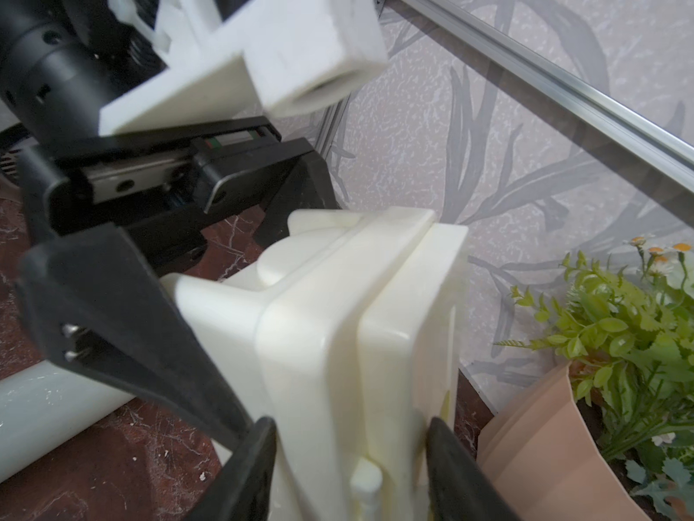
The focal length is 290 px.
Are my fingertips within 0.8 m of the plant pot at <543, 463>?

yes

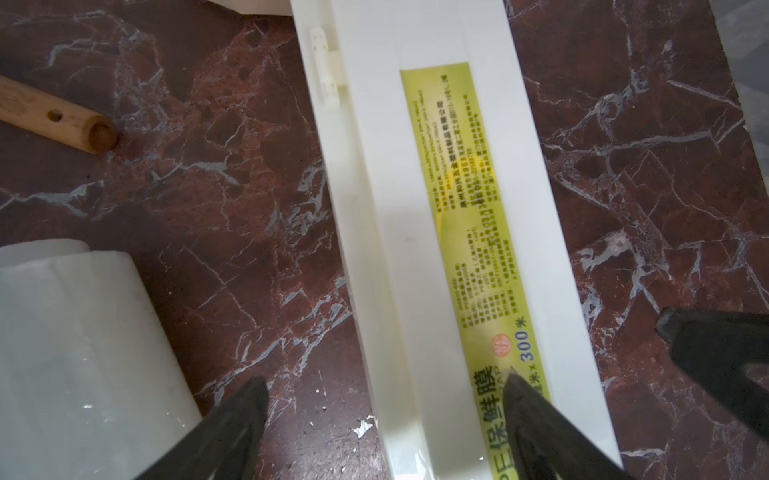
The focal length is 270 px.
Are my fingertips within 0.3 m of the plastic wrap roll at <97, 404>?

yes

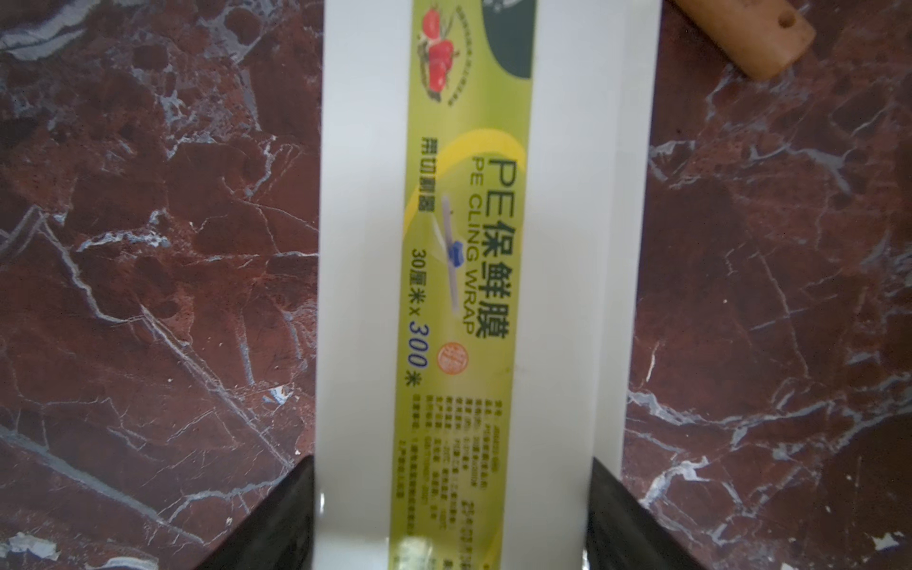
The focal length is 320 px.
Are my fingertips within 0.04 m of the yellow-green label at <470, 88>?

no

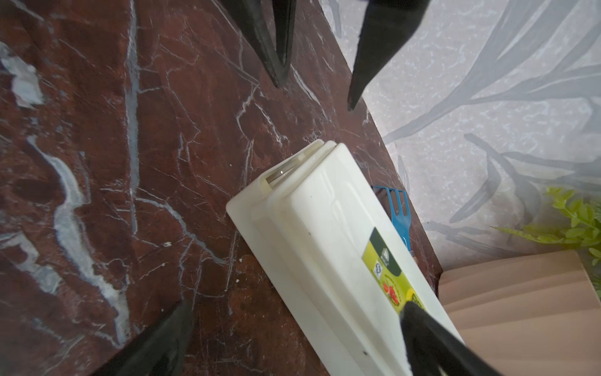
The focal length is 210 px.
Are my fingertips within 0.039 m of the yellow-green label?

no

